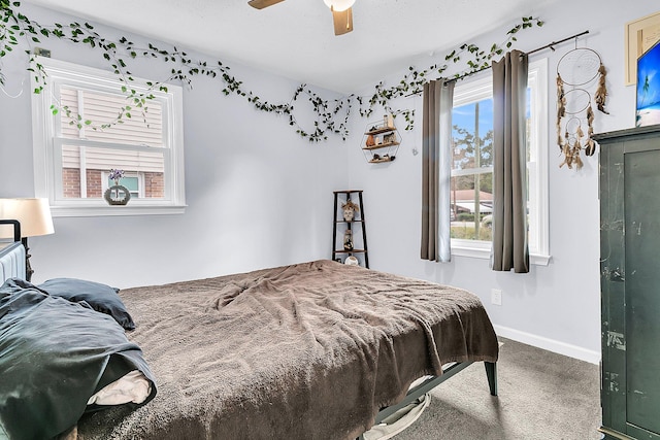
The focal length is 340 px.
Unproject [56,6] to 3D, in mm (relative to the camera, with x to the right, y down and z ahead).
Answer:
(-1953, -1523, 2406)

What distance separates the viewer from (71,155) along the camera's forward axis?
265cm

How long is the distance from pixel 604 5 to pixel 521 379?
2.53 metres

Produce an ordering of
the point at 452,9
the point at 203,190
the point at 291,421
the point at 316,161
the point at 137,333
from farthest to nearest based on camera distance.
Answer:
1. the point at 316,161
2. the point at 203,190
3. the point at 452,9
4. the point at 137,333
5. the point at 291,421

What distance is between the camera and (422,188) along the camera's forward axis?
3.28 m

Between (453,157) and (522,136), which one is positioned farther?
(453,157)

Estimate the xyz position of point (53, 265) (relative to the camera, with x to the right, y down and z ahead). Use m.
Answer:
(-2.04, 0.33, 2.49)

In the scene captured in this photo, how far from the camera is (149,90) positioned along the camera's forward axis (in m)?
2.89

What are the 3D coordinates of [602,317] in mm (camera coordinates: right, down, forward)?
(967, 347, 1196)

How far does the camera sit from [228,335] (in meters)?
1.42

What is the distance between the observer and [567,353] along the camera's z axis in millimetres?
2486

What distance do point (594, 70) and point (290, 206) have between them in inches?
112

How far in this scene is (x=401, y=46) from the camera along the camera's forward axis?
3.07 meters

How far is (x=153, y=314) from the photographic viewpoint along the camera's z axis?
65.5 inches

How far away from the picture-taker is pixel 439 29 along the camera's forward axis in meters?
2.78

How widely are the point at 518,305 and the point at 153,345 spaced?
2.68 m

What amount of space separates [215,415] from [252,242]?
2651mm

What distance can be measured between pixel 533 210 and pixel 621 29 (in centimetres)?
129

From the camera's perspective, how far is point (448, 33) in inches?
112

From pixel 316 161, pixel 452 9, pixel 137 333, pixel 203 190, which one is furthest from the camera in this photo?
pixel 316 161

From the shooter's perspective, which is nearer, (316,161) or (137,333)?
(137,333)

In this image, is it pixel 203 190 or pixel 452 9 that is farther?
pixel 203 190

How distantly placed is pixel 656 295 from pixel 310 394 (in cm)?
115
